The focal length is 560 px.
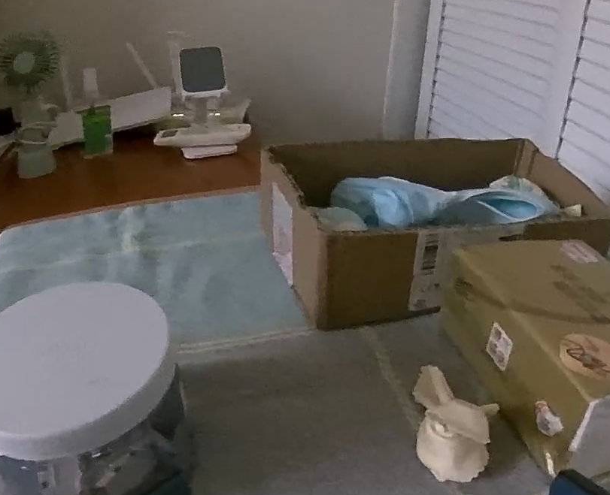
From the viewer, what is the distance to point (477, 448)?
0.23m

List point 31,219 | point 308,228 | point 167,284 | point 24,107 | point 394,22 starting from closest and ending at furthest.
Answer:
1. point 308,228
2. point 167,284
3. point 31,219
4. point 24,107
5. point 394,22

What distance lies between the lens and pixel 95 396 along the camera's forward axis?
0.19 meters

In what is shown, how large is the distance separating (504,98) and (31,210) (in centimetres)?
66.1

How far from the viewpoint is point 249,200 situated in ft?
1.62

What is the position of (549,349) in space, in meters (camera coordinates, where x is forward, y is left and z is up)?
(0.226, -0.107, -0.043)

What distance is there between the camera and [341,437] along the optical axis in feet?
0.85

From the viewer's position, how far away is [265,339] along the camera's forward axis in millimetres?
328

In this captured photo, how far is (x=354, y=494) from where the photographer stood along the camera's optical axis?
23.0 centimetres

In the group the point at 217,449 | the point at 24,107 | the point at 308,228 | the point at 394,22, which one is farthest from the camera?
the point at 394,22

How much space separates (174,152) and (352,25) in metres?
0.44

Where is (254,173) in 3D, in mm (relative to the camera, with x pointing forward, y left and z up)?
(721, 66, 97)

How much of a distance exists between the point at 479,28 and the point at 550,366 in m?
0.74

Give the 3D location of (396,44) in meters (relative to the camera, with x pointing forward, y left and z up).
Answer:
(1.013, -0.164, 0.393)

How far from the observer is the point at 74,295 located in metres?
0.24

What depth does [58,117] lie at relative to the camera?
88.8 centimetres

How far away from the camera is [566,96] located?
58.0 cm

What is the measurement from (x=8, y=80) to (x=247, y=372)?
0.62 m

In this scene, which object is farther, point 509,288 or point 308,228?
point 308,228

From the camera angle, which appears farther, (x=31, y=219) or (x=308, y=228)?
(x=31, y=219)

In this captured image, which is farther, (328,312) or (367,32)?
(367,32)

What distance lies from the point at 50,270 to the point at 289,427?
0.24 metres

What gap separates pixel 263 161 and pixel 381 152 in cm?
9.6
